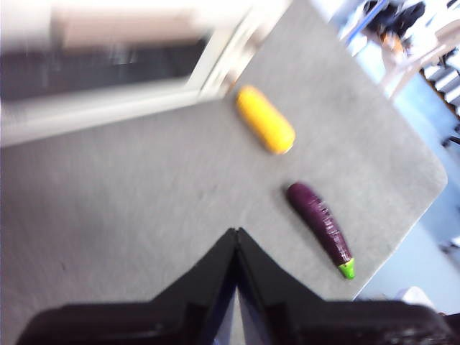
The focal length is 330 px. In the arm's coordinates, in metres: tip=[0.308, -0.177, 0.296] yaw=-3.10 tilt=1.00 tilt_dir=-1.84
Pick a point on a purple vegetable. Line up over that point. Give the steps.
Purple vegetable: at (321, 223)
Where the gripper would land: (117, 337)
Gap right in the image ~ 0.272 m
Gap up in the image ~ 0.167 m
Image right, in the arm's axes = (cos(yaw), sin(yaw)) = (cos(-3.10), sin(-3.10)) = (-0.999, -0.042)
Image up, in the arm's axes = (-sin(yaw), cos(yaw)) = (0.042, -0.999)
Move = gap right * image right + gap up * image up = 0.272 * (-0.999, -0.042) + 0.167 * (0.042, -0.999) = (-0.265, -0.178) m
Goal = tip + move = (0.308, -0.177) + (-0.265, -0.178) = (0.043, -0.355) m
Length of the move = sqrt((-0.265)**2 + (-0.178)**2) = 0.319 m
Already lined up (within 0.02 m)? 0.319 >= 0.02, so no
